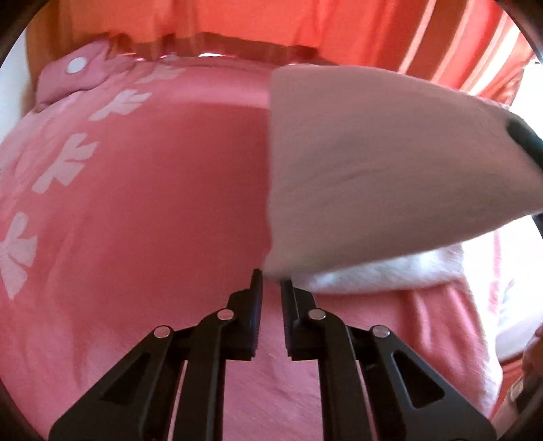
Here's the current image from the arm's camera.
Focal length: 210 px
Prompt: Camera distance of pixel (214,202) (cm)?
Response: roughly 18.5 cm

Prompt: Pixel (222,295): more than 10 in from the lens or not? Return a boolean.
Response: false

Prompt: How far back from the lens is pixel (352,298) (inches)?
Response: roughly 6.6 in

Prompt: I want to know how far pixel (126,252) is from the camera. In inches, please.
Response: roughly 5.5 in

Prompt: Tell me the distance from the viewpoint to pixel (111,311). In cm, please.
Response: roughly 11.4 cm

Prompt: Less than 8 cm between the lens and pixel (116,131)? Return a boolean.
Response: false

